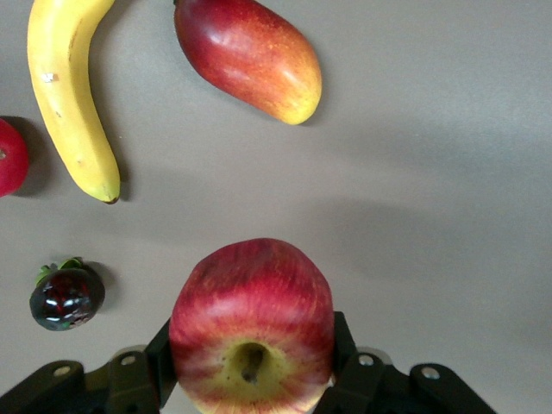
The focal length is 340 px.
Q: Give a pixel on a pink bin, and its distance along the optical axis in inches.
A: No pink bin in view
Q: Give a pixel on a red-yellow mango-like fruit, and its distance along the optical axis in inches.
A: (250, 56), 8.6 inches
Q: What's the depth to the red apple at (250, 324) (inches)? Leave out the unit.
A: 4.6
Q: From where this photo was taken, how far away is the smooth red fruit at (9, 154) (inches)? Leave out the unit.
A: 10.6
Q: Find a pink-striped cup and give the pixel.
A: Pink-striped cup not visible
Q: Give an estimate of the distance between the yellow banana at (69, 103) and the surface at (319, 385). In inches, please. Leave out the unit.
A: 10.5
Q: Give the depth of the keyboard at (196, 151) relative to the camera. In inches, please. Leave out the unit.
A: Not in the image
